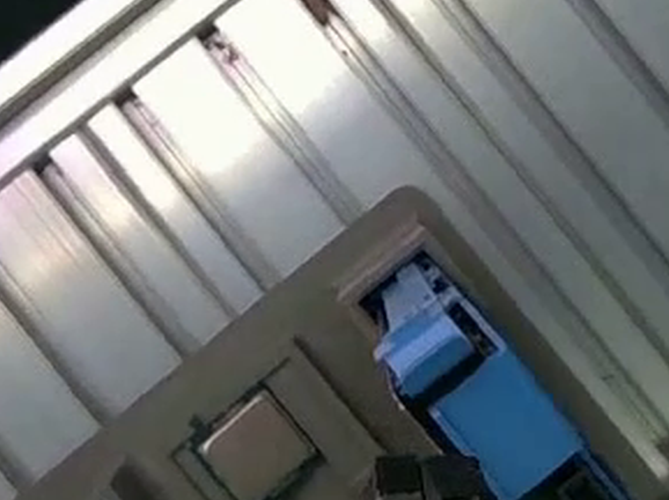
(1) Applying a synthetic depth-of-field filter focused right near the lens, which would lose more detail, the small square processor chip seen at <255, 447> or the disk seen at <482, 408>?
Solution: The small square processor chip.
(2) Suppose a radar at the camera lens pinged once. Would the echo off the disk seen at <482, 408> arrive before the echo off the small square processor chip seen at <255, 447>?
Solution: Yes.
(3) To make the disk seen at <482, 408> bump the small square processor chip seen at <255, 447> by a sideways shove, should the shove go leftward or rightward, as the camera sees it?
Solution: Leftward.
